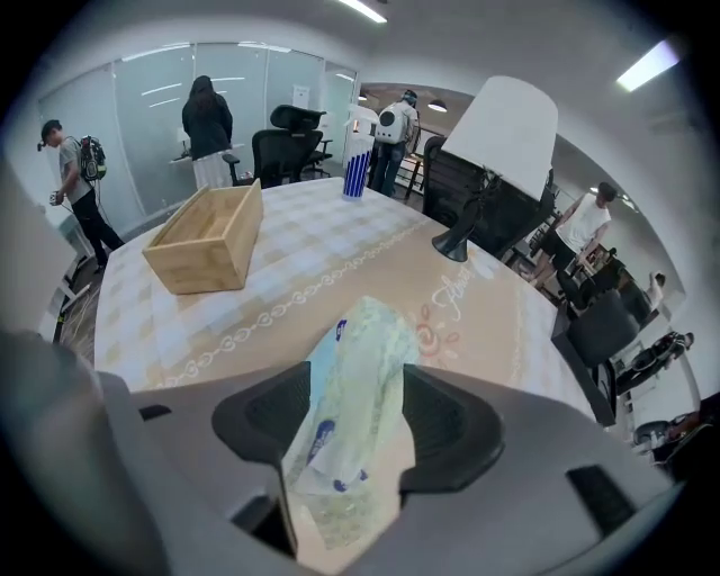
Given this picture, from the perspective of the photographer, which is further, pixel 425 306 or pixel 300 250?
pixel 300 250

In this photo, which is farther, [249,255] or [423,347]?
[249,255]

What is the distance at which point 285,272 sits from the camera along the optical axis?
0.245m

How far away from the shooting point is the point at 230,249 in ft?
0.544

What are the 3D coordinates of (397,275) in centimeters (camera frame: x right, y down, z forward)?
(6.9, -1.5, 28.6)

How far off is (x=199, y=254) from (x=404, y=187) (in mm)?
4102

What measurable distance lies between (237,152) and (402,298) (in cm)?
348.3

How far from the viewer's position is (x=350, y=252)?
0.305 metres

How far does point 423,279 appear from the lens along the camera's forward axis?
0.957 ft

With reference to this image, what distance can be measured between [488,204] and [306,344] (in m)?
0.669

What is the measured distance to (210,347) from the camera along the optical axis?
150mm

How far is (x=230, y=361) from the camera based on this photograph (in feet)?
0.482

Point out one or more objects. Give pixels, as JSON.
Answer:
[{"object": "holder", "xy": [208, 237]}, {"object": "pale green tissue pack", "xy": [354, 384]}]

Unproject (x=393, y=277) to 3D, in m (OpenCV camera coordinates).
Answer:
(0.060, -0.011, 0.281)

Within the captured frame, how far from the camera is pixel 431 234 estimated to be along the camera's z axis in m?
0.423

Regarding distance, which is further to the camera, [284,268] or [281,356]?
[284,268]

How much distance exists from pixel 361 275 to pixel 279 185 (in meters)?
1.299

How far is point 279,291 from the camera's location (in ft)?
0.721
